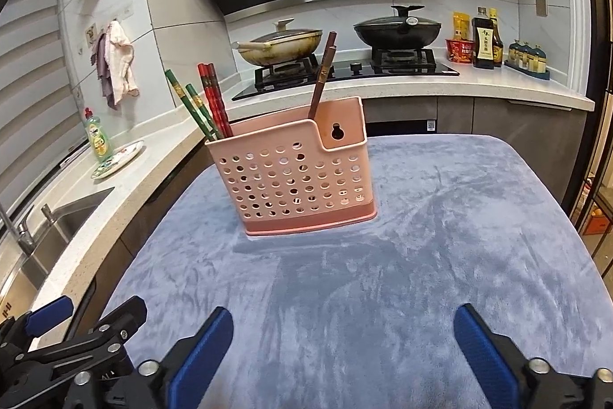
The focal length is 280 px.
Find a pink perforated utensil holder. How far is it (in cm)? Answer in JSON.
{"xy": [294, 174], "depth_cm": 30.4}
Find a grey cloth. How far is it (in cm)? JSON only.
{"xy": [343, 396], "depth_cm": 19.9}
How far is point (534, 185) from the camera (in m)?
0.360
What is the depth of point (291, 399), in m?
0.201
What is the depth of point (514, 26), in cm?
88.5
